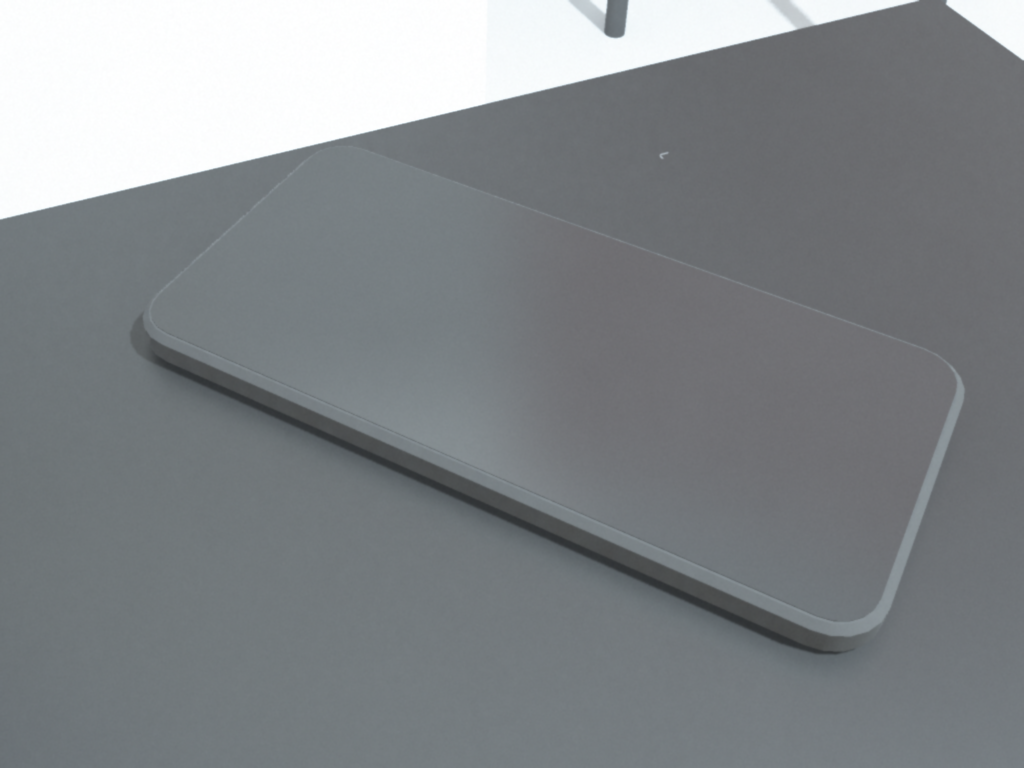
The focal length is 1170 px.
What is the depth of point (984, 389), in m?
0.250
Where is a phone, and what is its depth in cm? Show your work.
Position in the image: (579, 386)
Edges: (195, 259), (921, 516)
Apparent span = sqrt((921 - 195)^2 + (516 - 259)^2) = 770 px
Physical span ≈ 16.0 cm
Distance = focal length * physical span / apparent span = 1170 * 16.0 / 770 = 24.3 cm
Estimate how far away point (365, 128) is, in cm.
74.7
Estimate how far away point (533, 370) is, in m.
0.238
